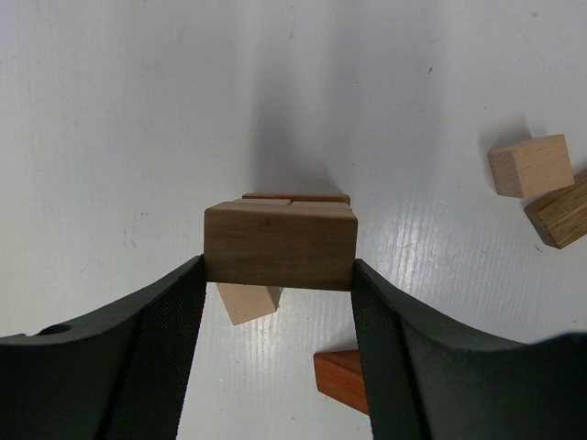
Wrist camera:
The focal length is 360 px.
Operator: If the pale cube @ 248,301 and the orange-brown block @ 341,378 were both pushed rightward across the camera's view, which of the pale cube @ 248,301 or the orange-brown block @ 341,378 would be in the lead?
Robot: The orange-brown block
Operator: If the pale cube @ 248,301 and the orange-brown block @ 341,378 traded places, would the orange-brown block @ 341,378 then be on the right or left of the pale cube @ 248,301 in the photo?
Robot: Left
